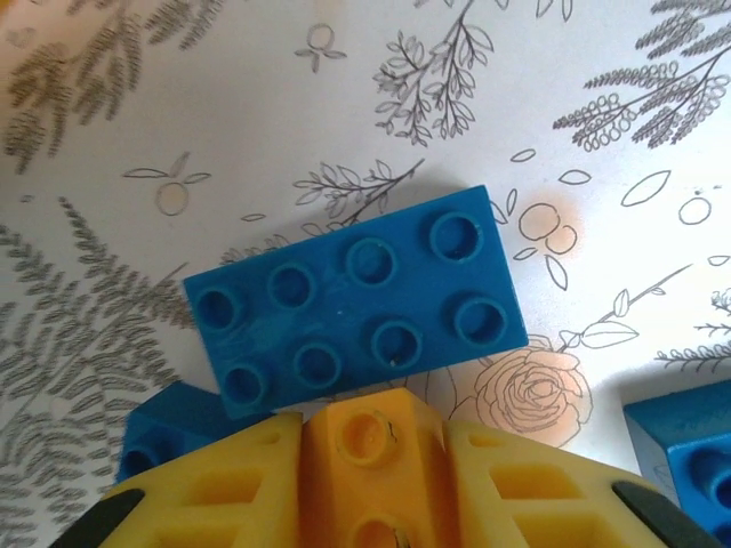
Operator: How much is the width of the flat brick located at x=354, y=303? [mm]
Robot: 31 millimeters.
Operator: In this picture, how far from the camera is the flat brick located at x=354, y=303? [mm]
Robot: 86 millimeters.
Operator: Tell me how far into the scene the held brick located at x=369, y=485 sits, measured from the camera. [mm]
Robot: 73 millimeters.
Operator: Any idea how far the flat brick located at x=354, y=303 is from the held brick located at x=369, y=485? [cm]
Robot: 3.2 centimeters.
